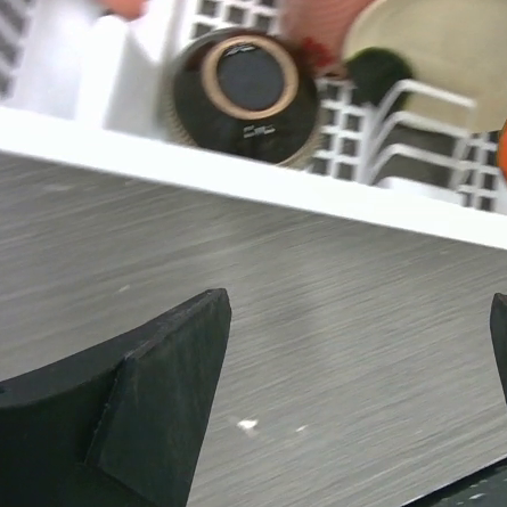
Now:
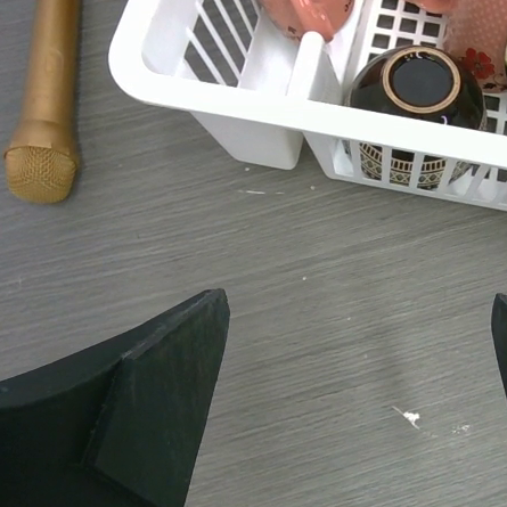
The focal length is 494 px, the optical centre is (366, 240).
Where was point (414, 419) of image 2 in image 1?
[250, 426]
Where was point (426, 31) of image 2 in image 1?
[263, 0]
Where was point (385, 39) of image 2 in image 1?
[213, 4]
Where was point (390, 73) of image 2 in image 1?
[215, 67]
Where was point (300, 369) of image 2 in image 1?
hidden
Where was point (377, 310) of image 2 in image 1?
hidden
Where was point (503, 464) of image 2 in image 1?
[336, 457]
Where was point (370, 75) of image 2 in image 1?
[192, 65]
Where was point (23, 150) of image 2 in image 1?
out of view
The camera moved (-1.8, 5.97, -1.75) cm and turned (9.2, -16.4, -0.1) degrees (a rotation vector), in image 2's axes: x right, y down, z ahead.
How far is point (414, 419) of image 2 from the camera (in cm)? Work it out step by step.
Same point in image 1: (250, 426)
Lens distortion: small
With the camera's turn undone = (250, 426) rotated by (-9.2, 16.4, 0.1) degrees = (390, 517)
Shift in y = 517 − 419 = 98 px
Pixels from centre = 517 − 240 = 277 px
Depth = (focal length × move down − pixels from centre × move ahead) ÷ shift = (494 × 5.97 − 277 × (-1.75)) ÷ 98 = (2949.18 − (-484.75)) ÷ 98 = 3433.93 ÷ 98 = 35.0 cm
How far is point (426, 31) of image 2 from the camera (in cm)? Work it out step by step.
Same point in image 1: (263, 0)
Lens distortion: small
With the camera's turn undone = (263, 0) rotated by (-9.2, 16.4, 0.1) degrees = (408, 95)
Shift in y = 95 − 31 = 64 px
Pixels from centre = 95 − 240 = -145 px
Depth = (focal length × move down − pixels from centre × move ahead) ÷ shift = (494 × 5.97 − (-145) × (-1.75)) ÷ 64 = (2949.18 − 253.75) ÷ 64 = 2695.43 ÷ 64 = 42.1 cm
